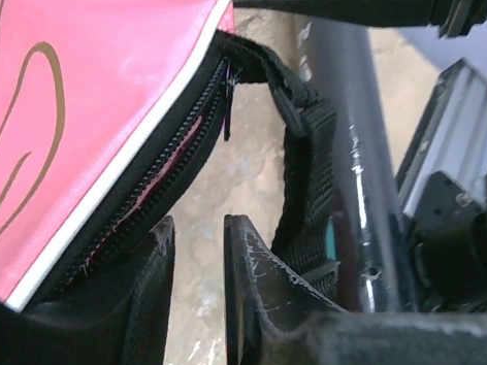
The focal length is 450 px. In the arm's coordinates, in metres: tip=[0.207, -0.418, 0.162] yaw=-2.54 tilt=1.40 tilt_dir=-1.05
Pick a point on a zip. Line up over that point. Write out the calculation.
Zip: at (217, 95)
Where the gripper would land: (116, 313)
Offset right in the image ≈ -0.015 m, ignoring height (the point only appears right of the landing spot because of the viewpoint)
Offset up in the image ≈ 0.021 m
Image right, in the arm's axes = (cos(yaw), sin(yaw)) = (cos(-2.54), sin(-2.54)) = (-0.824, -0.566)
Image up, in the arm's axes = (-sin(yaw), cos(yaw)) = (0.566, -0.824)
Move = offset right × image right + offset up × image up = -0.015 × (-0.824, -0.566) + 0.021 × (0.566, -0.824) = (0.024, -0.009) m
New position = tip + move = (0.207, -0.418) + (0.024, -0.009) = (0.231, -0.427) m
Distance to move = √(0.024² + (-0.009)²) = 0.026 m
Lined up already (within 0.02 m)? 0.026 ≥ 0.02, so no
